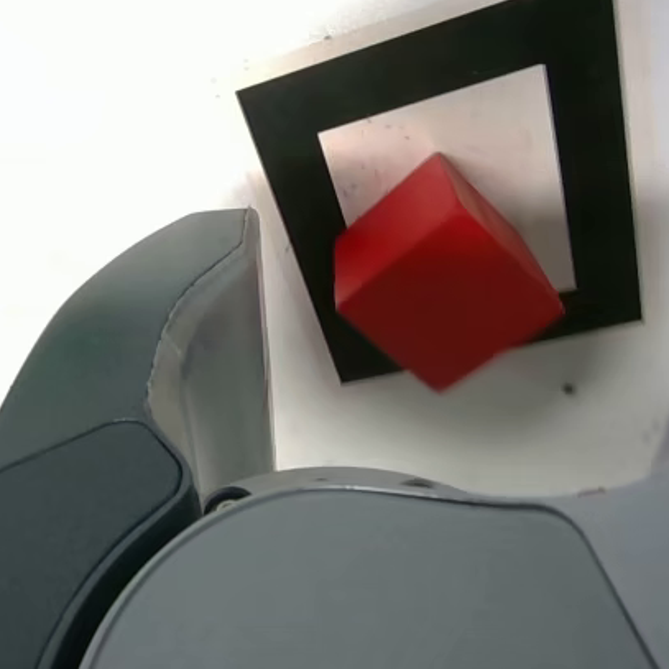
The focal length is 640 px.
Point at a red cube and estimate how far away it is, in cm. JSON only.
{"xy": [441, 281], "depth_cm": 15.3}
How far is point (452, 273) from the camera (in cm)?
15.2
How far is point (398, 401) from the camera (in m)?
0.225
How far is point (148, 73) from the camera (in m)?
0.178
